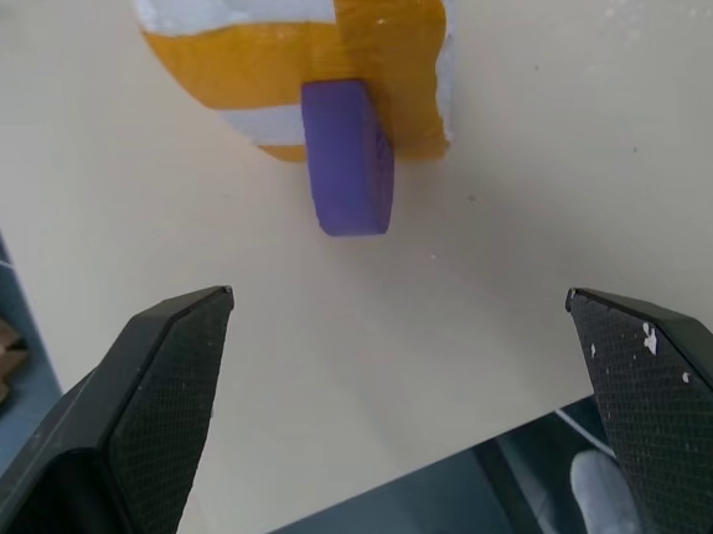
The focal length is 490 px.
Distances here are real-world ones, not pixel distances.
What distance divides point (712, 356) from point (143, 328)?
83 millimetres

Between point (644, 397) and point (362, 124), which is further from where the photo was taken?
point (362, 124)

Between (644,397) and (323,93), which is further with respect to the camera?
(323,93)

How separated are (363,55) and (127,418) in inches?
4.34

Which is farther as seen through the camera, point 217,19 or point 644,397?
point 217,19

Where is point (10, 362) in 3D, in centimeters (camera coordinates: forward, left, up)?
(99.6, 71.1, -19.7)

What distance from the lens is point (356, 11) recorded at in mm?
119

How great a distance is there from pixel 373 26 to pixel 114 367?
101 mm

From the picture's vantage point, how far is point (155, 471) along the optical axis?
66 millimetres

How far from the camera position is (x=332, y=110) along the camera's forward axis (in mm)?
145

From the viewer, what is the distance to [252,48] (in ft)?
0.427

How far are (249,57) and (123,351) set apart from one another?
9.4 cm

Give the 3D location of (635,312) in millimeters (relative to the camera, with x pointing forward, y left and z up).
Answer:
(81, -46, -8)

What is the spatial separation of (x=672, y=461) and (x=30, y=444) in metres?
0.086

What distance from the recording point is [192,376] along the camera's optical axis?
8.0 cm

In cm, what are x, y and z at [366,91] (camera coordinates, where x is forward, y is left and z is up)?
(14.9, -0.3, 5.4)

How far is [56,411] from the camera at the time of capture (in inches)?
2.45

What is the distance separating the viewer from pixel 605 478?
80.0 centimetres

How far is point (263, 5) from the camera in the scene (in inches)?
4.66

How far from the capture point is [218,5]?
0.390 ft
